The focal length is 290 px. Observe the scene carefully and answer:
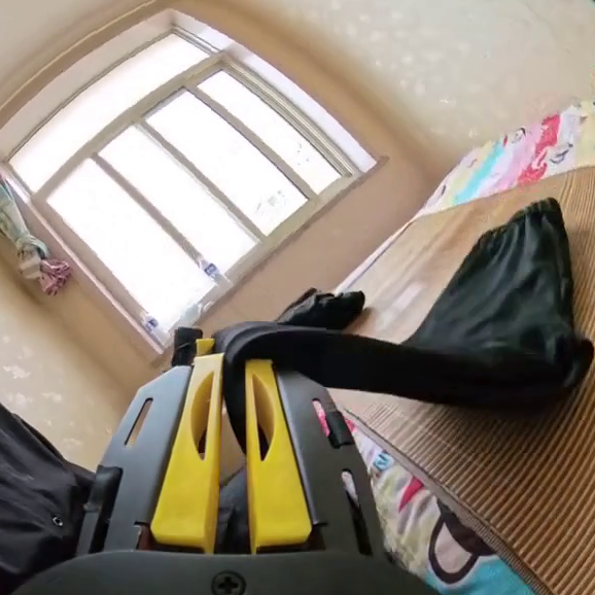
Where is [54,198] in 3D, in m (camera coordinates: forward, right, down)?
(1.447, -1.534, -0.774)

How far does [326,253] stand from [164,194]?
1.030m

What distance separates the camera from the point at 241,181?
1.742 metres

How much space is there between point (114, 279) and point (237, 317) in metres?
0.771

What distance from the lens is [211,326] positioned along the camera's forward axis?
1.549m

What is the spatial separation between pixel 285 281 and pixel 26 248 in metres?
1.467

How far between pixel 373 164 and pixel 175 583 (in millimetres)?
2038

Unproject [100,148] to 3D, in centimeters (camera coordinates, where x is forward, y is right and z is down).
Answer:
(154.3, -121.6, -108.3)

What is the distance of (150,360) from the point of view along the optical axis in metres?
1.397

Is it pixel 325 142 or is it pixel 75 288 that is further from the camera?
pixel 325 142

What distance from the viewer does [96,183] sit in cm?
152.9

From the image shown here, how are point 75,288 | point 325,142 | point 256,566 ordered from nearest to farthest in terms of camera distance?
point 256,566 → point 75,288 → point 325,142

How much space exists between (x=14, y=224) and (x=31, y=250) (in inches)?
7.91

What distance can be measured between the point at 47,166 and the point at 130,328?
1.393 m

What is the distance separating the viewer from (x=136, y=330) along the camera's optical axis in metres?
1.371

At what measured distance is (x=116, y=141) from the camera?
1577 millimetres

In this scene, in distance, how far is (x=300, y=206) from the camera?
5.996 ft

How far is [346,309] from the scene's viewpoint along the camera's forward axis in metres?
0.791

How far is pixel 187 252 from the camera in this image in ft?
5.272

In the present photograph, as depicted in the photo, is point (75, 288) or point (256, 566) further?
point (75, 288)

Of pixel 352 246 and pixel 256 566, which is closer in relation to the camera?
pixel 256 566

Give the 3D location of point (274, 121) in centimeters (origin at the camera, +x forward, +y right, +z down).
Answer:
(184.6, -9.8, -120.6)

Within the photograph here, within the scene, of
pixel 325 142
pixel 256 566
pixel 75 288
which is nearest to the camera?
pixel 256 566
